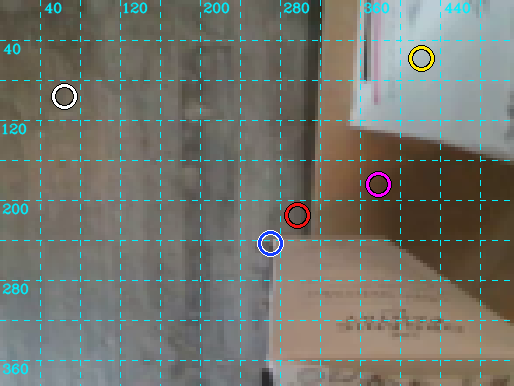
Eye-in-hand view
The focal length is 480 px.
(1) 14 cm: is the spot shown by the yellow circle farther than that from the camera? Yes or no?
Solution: Yes
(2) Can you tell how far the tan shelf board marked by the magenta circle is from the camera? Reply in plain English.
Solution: Along the camera's viewing axis, the tan shelf board marked by the magenta circle is 31.2 cm out.
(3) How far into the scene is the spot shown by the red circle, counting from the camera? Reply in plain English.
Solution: Looking through the camera, the spot shown by the red circle is about 38.6 cm away.
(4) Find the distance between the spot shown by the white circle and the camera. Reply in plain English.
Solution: The range from the camera to the spot shown by the white circle is 35.6 cm.
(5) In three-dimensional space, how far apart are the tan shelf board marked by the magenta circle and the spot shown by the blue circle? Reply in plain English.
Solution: The straight-line distance between the tan shelf board marked by the magenta circle and the spot shown by the blue circle is 11.3 cm.
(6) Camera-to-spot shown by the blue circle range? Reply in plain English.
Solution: The spot shown by the blue circle has a depth from the camera of 39.0 cm.
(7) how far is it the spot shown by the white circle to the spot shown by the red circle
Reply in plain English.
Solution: The 3D distance between the spot shown by the white circle and the spot shown by the red circle comes to 19.7 cm.
